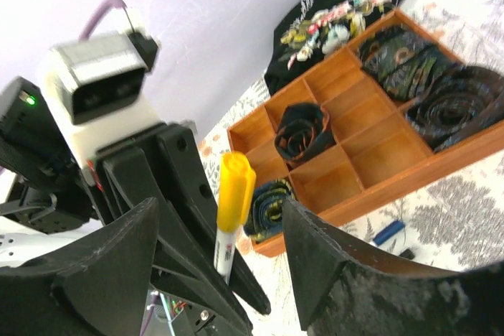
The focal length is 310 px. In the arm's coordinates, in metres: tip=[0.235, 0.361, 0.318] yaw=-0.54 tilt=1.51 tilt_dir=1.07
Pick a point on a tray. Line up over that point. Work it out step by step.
Tray: pixel (417, 174)
Spot straight below the gripper: (398, 307)
Offset right in the picture ≈ 0.070 m
Offset up in the picture ≈ 0.129 m
Picture right, in the arm's axes = (cos(yaw), sin(yaw)) = (cos(-0.54), sin(-0.54)) = (0.858, -0.514)
Picture up, in the arm's axes = (-sin(yaw), cos(yaw)) = (0.514, 0.858)
Move = offset right * picture right + offset up * picture up = 0.070 * (0.858, -0.514) + 0.129 * (0.514, 0.858) = (0.126, 0.075) m
Target = tip + move = (0.235, 0.361) + (0.126, 0.075) = (0.361, 0.436) m
Distance to move = sqrt(0.126^2 + 0.075^2) = 0.147 m
Lined up before the move (within 0.02 m)? 0.147 >= 0.02, so no
